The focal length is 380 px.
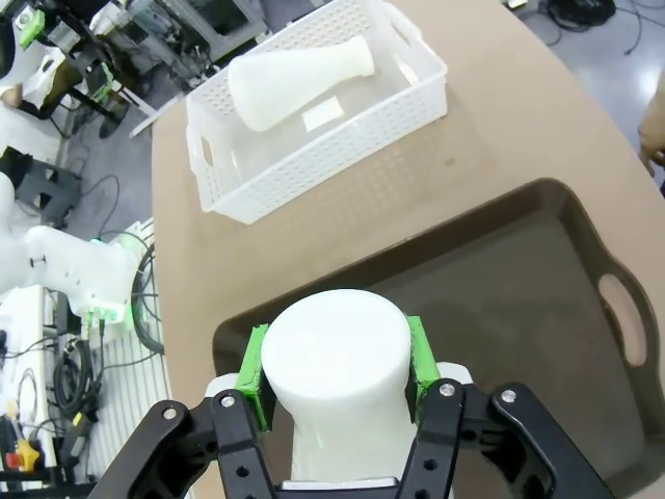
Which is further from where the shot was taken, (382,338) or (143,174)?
(143,174)

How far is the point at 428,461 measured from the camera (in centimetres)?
7.6

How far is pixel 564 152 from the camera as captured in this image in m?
0.313

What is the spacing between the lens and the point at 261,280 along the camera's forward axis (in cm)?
41.1

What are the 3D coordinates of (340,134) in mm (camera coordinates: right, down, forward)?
(7, -116, 342)

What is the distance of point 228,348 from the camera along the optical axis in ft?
1.267

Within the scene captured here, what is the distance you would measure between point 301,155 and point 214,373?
0.256 meters

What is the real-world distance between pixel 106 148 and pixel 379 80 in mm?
2612

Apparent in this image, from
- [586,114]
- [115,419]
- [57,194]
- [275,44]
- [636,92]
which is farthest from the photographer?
[57,194]

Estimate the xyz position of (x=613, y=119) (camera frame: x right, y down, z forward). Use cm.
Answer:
(100.6, -50.1, 102.0)

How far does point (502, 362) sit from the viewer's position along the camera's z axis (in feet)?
0.940

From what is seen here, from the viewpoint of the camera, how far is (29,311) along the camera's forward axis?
783mm

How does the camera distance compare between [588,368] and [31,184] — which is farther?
[31,184]

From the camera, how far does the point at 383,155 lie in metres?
0.392

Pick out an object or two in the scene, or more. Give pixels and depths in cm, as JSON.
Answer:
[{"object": "flask", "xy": [301, 81], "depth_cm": 40.9}]

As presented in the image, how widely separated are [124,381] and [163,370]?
0.140 m

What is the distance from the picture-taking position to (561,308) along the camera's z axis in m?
0.277

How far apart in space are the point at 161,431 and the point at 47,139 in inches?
138.59
